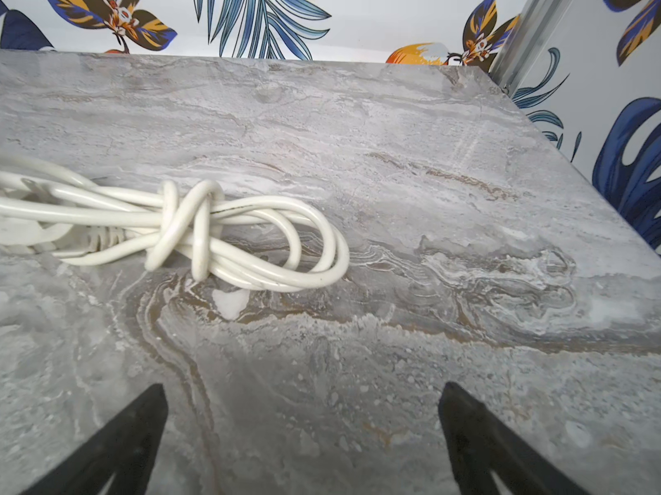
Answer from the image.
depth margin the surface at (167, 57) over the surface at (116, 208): 19 centimeters
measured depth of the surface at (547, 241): 22 centimeters
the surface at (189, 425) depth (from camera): 12 centimeters
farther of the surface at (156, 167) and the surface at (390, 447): The surface at (156, 167)
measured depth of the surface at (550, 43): 36 centimeters
